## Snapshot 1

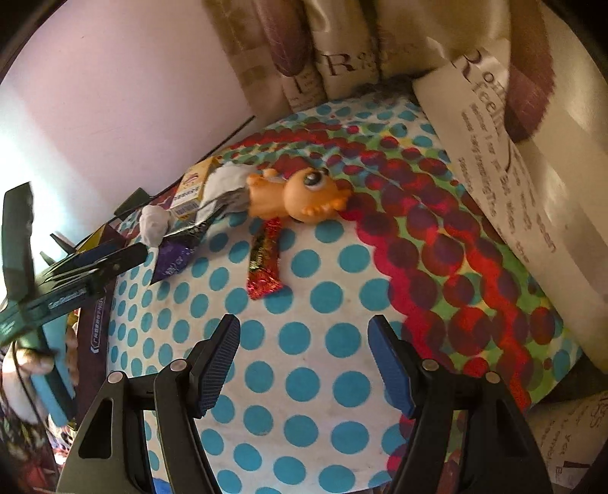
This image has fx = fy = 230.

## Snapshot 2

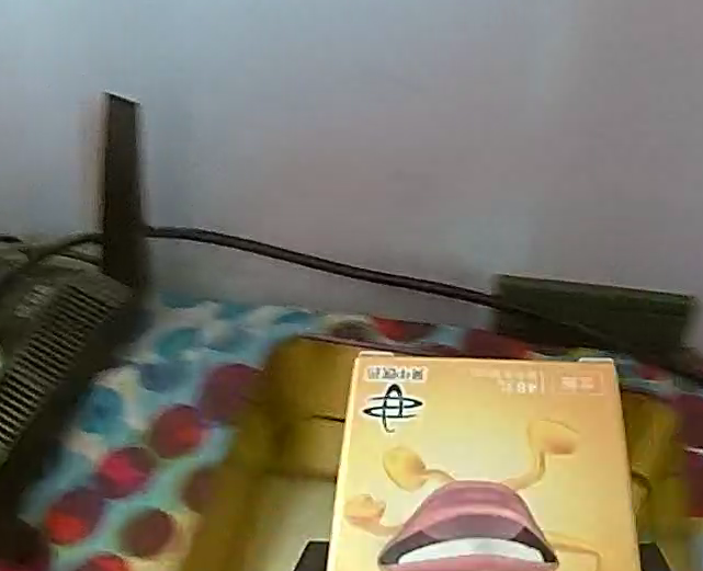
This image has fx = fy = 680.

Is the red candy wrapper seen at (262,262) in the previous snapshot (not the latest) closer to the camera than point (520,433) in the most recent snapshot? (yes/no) No
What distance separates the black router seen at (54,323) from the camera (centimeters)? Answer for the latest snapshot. 29.0
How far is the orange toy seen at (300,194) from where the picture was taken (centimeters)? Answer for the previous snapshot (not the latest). 16.7
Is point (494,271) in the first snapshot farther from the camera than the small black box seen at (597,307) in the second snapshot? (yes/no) No
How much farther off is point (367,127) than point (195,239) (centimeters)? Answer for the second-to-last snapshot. 4.9
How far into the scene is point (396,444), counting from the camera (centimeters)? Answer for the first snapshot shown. 10.0
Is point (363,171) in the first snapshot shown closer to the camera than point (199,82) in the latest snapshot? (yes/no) Yes
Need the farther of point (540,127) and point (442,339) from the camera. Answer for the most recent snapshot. point (442,339)
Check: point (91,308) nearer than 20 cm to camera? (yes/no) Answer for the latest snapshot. No
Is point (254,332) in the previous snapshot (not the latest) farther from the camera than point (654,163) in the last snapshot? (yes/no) No
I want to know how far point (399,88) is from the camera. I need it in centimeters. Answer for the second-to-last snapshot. 28.6
